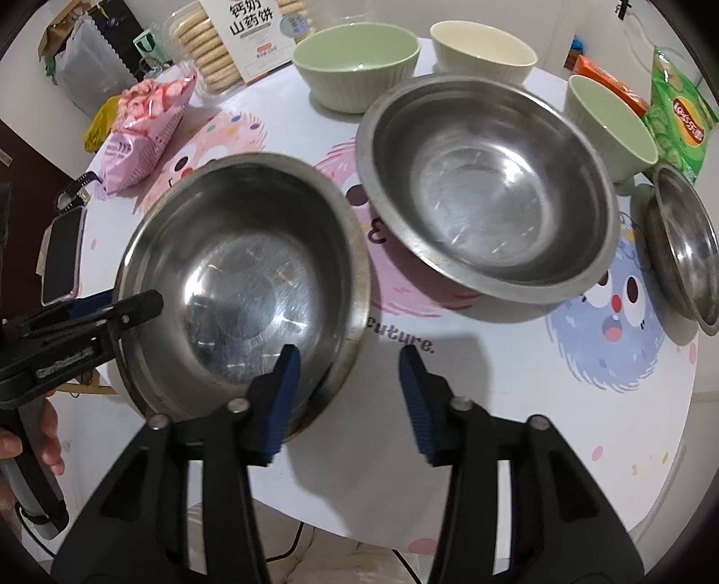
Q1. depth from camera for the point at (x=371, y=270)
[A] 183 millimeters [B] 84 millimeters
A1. A

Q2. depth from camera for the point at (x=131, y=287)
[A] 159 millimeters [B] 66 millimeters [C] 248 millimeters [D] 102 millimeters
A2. A

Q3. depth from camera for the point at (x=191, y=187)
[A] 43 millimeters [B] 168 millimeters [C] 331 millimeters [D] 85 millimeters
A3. B

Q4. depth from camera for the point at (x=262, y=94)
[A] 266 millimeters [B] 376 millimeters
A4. A

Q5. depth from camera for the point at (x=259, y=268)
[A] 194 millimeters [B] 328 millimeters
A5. A

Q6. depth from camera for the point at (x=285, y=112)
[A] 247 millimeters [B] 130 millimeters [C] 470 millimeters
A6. A

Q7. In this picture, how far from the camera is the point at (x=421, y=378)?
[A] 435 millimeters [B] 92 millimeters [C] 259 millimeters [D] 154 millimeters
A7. B

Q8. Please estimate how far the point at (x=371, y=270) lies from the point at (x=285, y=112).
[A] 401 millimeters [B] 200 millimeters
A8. B

